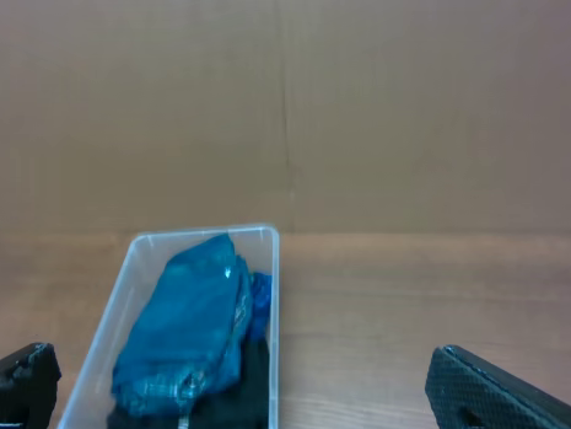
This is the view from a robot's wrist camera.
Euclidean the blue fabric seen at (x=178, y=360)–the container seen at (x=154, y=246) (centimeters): 29
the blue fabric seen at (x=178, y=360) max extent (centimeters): 29
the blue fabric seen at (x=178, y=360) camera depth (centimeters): 53
